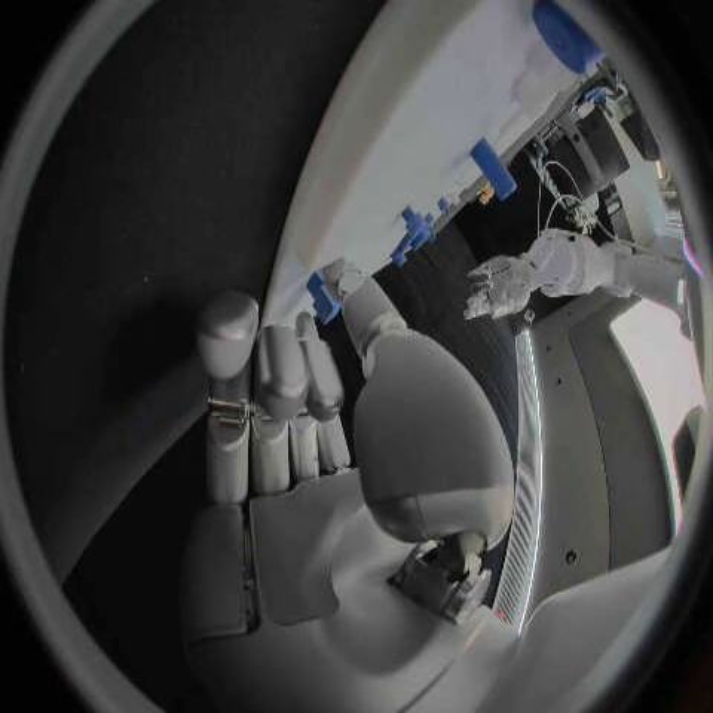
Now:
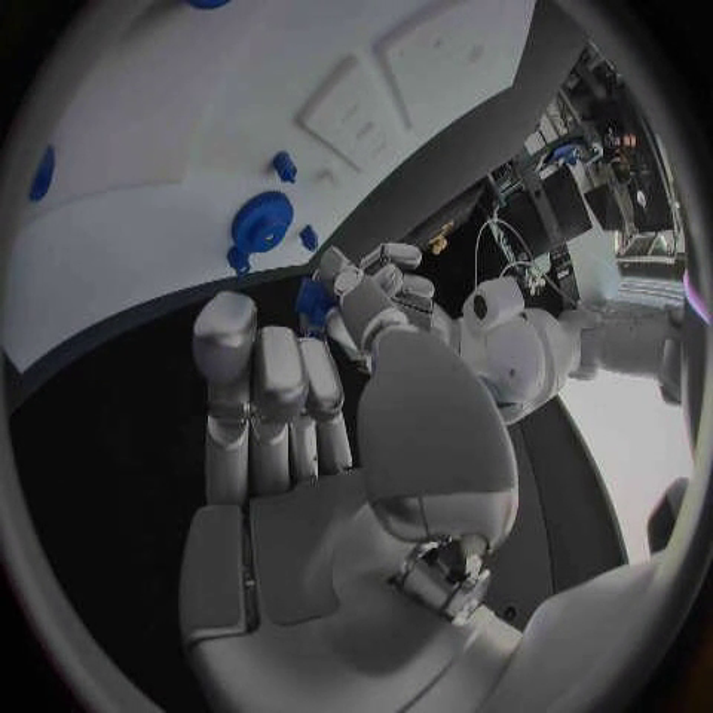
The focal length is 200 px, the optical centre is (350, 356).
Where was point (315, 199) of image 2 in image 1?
[438, 209]
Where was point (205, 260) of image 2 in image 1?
[382, 259]
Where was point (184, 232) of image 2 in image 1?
[388, 245]
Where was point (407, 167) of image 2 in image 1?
hidden
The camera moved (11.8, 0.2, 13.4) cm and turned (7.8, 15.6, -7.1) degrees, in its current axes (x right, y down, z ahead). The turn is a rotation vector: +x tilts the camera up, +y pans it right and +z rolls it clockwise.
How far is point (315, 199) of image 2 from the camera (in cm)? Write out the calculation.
Match in image 1: (438, 209)
Lens distortion: too large to triangulate
Depth ≈ 19.2 cm
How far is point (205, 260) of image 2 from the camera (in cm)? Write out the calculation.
Match in image 1: (382, 259)
Lens distortion: too large to triangulate
Depth ≈ 15.2 cm
